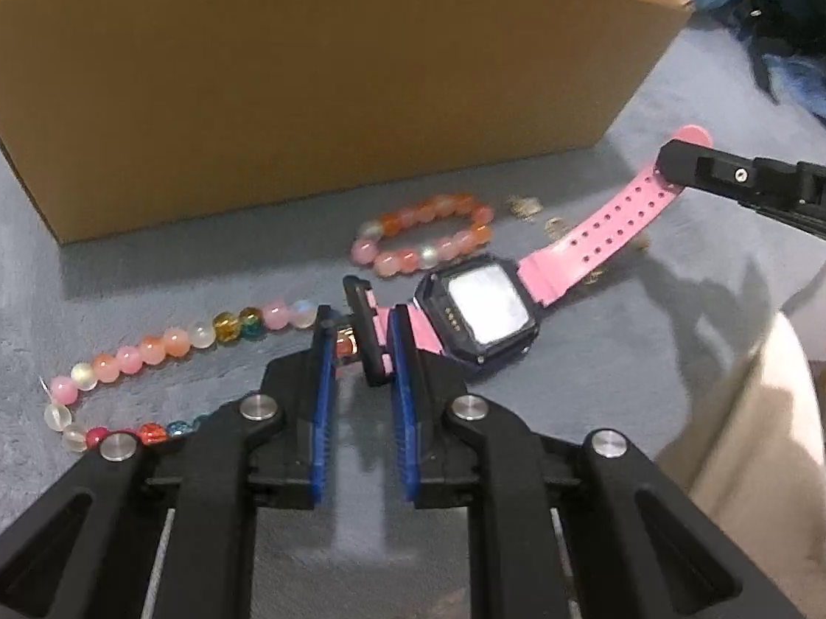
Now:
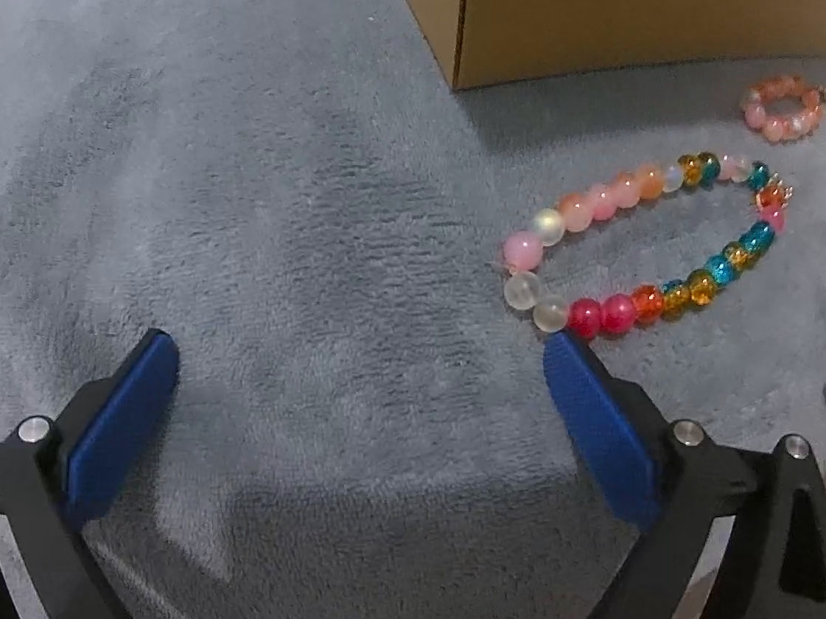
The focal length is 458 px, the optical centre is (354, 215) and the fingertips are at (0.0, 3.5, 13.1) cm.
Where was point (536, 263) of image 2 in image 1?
[72, 400]
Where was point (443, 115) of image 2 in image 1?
[48, 266]
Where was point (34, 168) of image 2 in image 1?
out of view
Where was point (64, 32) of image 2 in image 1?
out of view
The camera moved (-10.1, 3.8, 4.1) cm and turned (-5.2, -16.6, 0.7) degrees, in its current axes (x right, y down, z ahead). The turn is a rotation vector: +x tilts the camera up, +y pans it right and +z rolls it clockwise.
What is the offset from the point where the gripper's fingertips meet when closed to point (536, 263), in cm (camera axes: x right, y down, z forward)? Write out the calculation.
In image 1: (72, 400)
Lens distortion: too large to triangulate
Depth by eye ≈ 11.2 cm
Right of the camera ≈ 4.7 cm
Down from the camera ≈ 1.3 cm
Offset = (right, down, depth) - fingertips = (4.7, 1.3, 11.2) - (0.0, 3.5, 13.1) = (4.7, -2.2, -1.9) cm
Would closing now pinch that exact spot? no
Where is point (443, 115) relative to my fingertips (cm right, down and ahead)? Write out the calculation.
In image 1: (48, 266)
Lens distortion: too large to triangulate
Depth by eye ≈ 13.8 cm
Right of the camera = (x - centre x) × depth / focal length = (443 - 354) × 13.8 / 458 = 2.7 cm
Down from the camera = (y - centre y) × depth / focal length = (115 - 215) × 13.8 / 458 = -3.0 cm
Offset = (right, down, depth) - fingertips = (2.7, -3.0, 13.8) - (0.0, 3.5, 13.1) = (2.7, -6.5, 0.7) cm
Would closing now pinch that exact spot? no
